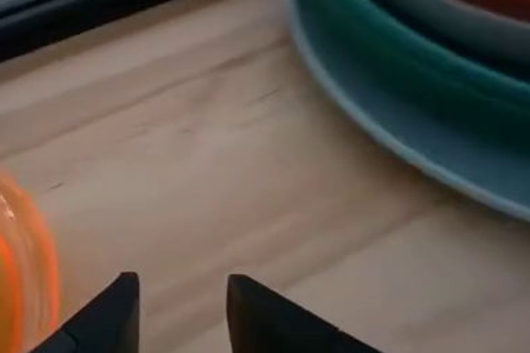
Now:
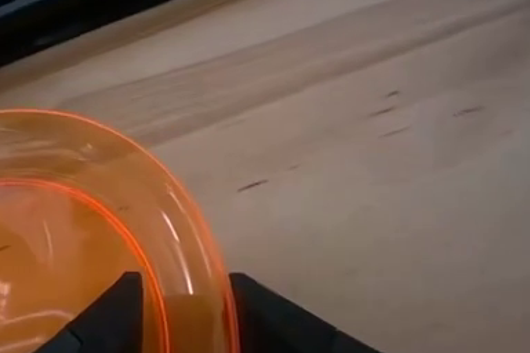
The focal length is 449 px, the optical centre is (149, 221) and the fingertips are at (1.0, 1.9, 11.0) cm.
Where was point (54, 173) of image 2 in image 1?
out of view
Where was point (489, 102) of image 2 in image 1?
[191, 127]
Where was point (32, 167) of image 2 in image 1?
out of view
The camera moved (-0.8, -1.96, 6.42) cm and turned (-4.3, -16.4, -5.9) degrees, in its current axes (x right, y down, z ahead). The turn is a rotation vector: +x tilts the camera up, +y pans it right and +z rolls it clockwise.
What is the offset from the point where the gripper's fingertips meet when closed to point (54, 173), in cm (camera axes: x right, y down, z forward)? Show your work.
In image 1: out of view, so can't triangulate
Depth by eye: about 13.2 cm
Right of the camera = (x - centre x) * depth / focal length = (54 - 149) * 13.2 / 449 = -2.8 cm
Down from the camera = (y - centre y) * depth / focal length = (173 - 221) * 13.2 / 449 = -1.4 cm
Offset = (right, down, depth) - fingertips = (-2.8, -1.4, 13.2) - (1.0, 1.9, 11.0) = (-3.8, -3.3, 2.2) cm
Between the fingers? no
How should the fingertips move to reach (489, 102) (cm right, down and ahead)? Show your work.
In image 1: (191, 127)
Lens distortion: small
Without the rotation = (191, 127) rotated by (4.3, 16.4, 5.9) degrees = (343, 95)
Disparity in x = 343 - 489 = -146 px
Pixels from centre = 343 - 149 = 194 px
Depth = (focal length * move right - pixels from centre * move ahead) / disparity = (449 * (-0.8) - 194 * 6.42) / (-146) = (-359.2 - 1245.48) / (-146) = -1604.68 / (-146) = 11.0 cm
Right of the camera: about 8.5 cm
Down from the camera: about -3.0 cm
Offset = (right, down, depth) - fingertips = (8.5, -3.0, 11.0) - (1.0, 1.9, 11.0) = (7.5, -4.9, 0.0) cm
Between the fingers? no
